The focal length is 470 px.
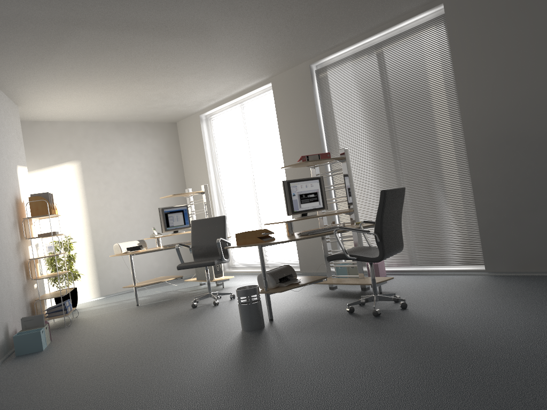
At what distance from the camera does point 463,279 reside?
4.95 metres

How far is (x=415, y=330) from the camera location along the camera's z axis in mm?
3423

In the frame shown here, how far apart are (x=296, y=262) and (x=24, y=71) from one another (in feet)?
14.7

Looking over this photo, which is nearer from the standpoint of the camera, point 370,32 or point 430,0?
point 430,0

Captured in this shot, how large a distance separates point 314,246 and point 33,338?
3743 mm

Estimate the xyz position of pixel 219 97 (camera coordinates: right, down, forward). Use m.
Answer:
(-0.89, -1.77, 7.81)

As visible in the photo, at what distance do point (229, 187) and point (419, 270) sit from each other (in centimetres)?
383

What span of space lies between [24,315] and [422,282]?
4502mm

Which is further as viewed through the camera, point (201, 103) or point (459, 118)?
point (201, 103)

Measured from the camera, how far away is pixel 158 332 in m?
4.64

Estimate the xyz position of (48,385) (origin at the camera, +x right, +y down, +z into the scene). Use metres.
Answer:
(-1.64, 1.32, 3.45)

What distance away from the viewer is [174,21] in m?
4.64

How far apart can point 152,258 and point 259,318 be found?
4.87 metres

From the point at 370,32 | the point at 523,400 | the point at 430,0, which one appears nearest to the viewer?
the point at 523,400

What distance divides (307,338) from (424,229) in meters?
2.55

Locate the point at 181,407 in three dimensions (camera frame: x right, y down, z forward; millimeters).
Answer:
(-518, 1137, 2664)

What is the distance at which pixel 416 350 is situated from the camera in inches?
118

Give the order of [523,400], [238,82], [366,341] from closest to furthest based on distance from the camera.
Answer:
[523,400]
[366,341]
[238,82]

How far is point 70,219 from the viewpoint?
25.3 feet

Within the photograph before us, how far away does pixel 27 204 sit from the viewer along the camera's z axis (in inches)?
249

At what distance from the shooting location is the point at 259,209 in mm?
7945

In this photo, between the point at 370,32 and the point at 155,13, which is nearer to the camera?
the point at 155,13

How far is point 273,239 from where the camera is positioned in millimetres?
4601
